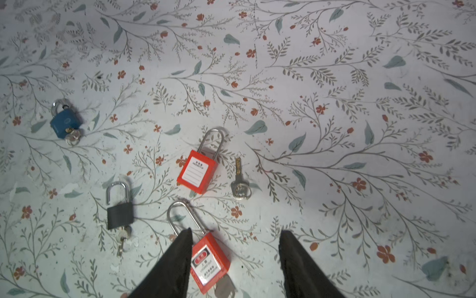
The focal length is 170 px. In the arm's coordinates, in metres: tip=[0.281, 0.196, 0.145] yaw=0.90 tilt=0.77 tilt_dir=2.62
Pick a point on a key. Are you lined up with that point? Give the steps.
Key: at (225, 288)
Going straight down, the gripper lands at: (249, 216)
Gap right in the picture ~ -0.032 m
Gap up in the picture ~ -0.077 m
Picture right, in the arm's axes = (cos(yaw), sin(yaw)) = (cos(0.90), sin(0.90)) = (0.622, 0.783)
Picture up, in the arm's axes = (-sin(yaw), cos(yaw)) = (-0.783, 0.622)
Move = gap right * picture right + gap up * picture up = -0.032 * (0.622, 0.783) + (-0.077) * (-0.783, 0.622) = (0.040, -0.073) m
Goal = tip + move = (0.281, 0.196) + (0.040, -0.073) = (0.321, 0.123) m
Distance to move = sqrt(0.040**2 + (-0.073)**2) = 0.083 m
Lined up (within 0.02 m)? 0.083 >= 0.02, so no
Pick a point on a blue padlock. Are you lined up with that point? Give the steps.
Blue padlock: at (65, 122)
Going straight down, the gripper lands at: (249, 216)
Gap right in the picture ~ -0.297 m
Gap up in the picture ~ 0.136 m
Picture right, in the arm's axes = (cos(yaw), sin(yaw)) = (cos(0.90), sin(0.90)) = (0.622, 0.783)
Picture up, in the arm's axes = (-sin(yaw), cos(yaw)) = (-0.783, 0.622)
Move = gap right * picture right + gap up * picture up = -0.297 * (0.622, 0.783) + 0.136 * (-0.783, 0.622) = (-0.291, -0.148) m
Goal = tip + move = (0.281, 0.196) + (-0.291, -0.148) = (-0.010, 0.048) m
Distance to move = sqrt((-0.291)**2 + (-0.148)**2) = 0.326 m
Lined up (within 0.02 m)? 0.326 >= 0.02, so no
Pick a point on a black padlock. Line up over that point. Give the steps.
Black padlock: at (121, 212)
Going straight down, the gripper lands at: (249, 216)
Gap right in the picture ~ -0.177 m
Gap up in the picture ~ 0.005 m
Picture right, in the arm's axes = (cos(yaw), sin(yaw)) = (cos(0.90), sin(0.90)) = (0.622, 0.783)
Picture up, in the arm's axes = (-sin(yaw), cos(yaw)) = (-0.783, 0.622)
Move = gap right * picture right + gap up * picture up = -0.177 * (0.622, 0.783) + 0.005 * (-0.783, 0.622) = (-0.114, -0.135) m
Goal = tip + move = (0.281, 0.196) + (-0.114, -0.135) = (0.167, 0.061) m
Distance to move = sqrt((-0.114)**2 + (-0.135)**2) = 0.177 m
Lined up already (within 0.02 m)? 0.177 >= 0.02, so no
